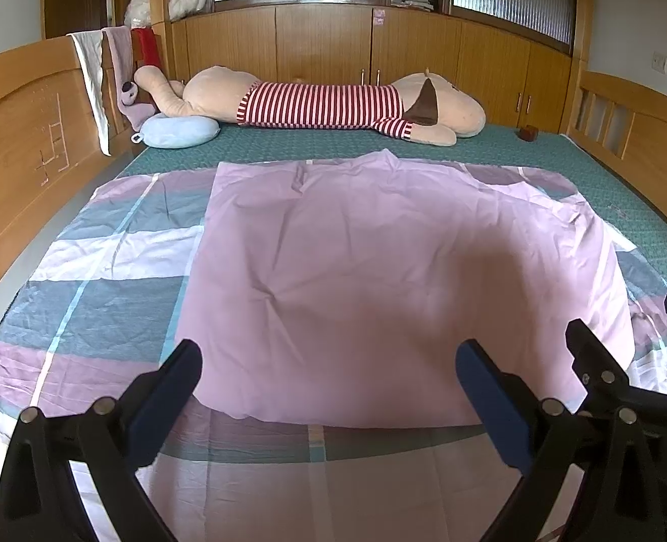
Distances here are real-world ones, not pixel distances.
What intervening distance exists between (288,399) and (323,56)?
1.240 meters

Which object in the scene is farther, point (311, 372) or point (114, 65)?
point (114, 65)

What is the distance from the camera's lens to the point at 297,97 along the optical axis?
88.6 cm

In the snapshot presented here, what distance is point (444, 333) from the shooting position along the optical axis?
245 mm

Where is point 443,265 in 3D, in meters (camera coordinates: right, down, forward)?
(0.101, -0.004, 0.274)

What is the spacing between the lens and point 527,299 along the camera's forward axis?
0.260 m

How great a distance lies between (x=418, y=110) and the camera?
86.4 cm

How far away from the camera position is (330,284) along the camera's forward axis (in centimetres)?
27.1

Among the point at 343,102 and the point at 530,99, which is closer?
the point at 343,102

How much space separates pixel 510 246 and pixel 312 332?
219mm

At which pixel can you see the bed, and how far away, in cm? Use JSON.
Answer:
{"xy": [555, 154], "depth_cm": 98.3}

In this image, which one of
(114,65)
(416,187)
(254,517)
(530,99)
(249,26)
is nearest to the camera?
(254,517)

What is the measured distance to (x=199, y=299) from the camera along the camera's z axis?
0.895ft

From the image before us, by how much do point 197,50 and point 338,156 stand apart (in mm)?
838

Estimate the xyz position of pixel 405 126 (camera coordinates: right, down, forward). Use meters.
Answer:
(0.227, -0.449, 0.880)

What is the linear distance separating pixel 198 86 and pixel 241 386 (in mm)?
984

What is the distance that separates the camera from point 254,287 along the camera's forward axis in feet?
0.883

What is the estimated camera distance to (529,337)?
0.804ft
